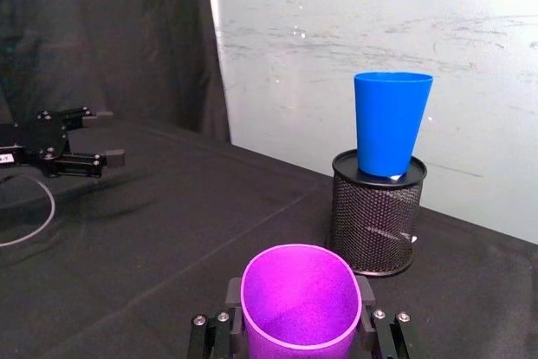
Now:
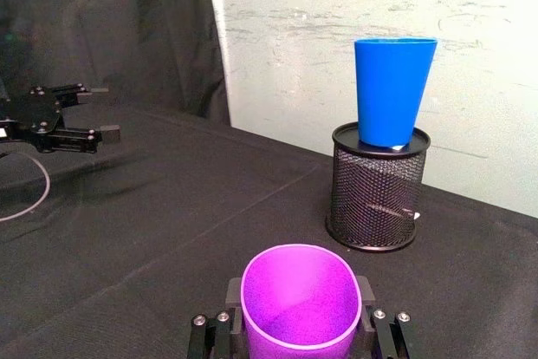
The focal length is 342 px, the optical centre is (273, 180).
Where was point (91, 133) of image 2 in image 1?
[96, 159]
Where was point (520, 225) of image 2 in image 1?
[513, 249]
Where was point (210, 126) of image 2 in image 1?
[210, 143]
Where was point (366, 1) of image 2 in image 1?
[364, 22]
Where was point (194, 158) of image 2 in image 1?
[195, 177]
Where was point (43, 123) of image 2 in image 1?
[50, 149]
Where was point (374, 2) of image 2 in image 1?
[371, 23]
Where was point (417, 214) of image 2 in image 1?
[414, 238]
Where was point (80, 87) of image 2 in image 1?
[85, 110]
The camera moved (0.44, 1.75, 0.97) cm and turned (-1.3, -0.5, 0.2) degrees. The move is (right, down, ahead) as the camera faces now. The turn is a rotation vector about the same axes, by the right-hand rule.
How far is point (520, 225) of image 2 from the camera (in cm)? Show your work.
Same point in image 1: (513, 249)
Lens distortion: small
With the camera's turn undone = (513, 249) rotated by (1.3, 0.5, -0.2) degrees = (517, 241)
Parallax in y = 241 − 225 = 16 px
Pixels from centre = 241 − 180 = 61 px
Depth = (focal length × move down − pixels from centre × move ahead) ÷ parallax = (342 × 1.75 − 61 × 0.97) ÷ 16 = (598.5 − 59.17) ÷ 16 = 539.33 ÷ 16 = 33.7 cm
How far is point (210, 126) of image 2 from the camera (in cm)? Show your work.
Same point in image 1: (210, 143)
Lens distortion: small
With the camera's turn undone = (210, 143) rotated by (1.3, 0.5, -0.2) degrees = (213, 135)
Parallax in y = 135 − 126 = 9 px, too small to triangulate
Depth ≈ 66.4 cm
